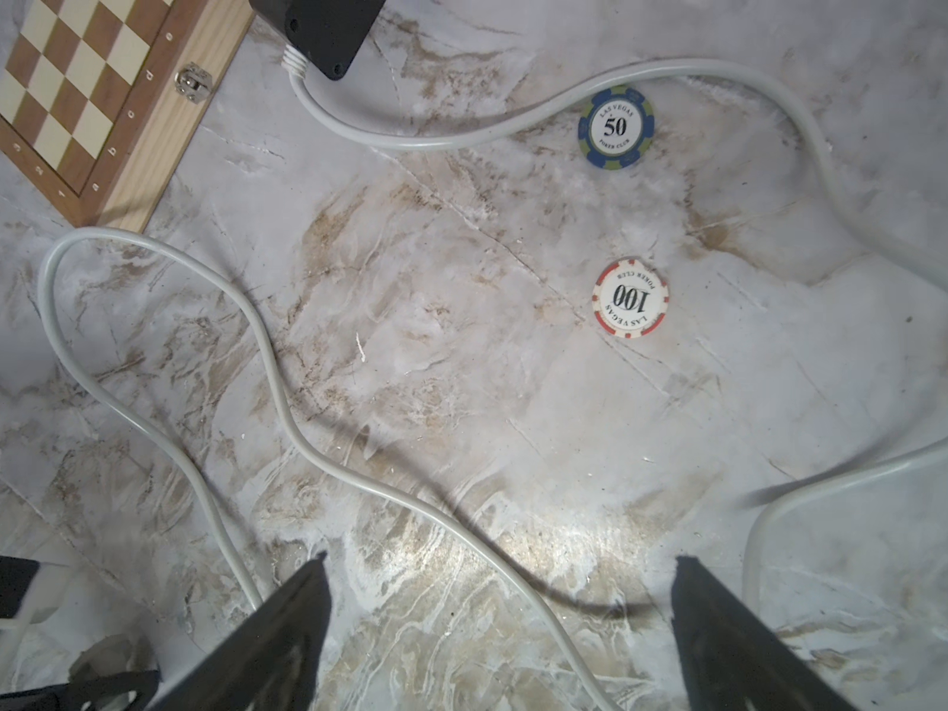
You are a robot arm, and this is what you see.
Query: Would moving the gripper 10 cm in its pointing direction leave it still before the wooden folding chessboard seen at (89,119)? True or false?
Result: True
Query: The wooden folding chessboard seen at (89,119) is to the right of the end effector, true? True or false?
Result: False
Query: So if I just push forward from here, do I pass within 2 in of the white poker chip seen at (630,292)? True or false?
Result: False
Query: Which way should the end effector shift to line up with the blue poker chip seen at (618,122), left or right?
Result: right
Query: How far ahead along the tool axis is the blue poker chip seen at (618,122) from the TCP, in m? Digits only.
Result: 0.182
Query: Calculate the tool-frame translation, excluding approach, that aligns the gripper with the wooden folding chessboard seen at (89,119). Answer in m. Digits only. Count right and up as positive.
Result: (-0.269, 0.099)
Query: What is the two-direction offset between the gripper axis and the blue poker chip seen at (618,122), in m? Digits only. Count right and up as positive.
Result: (0.061, 0.096)
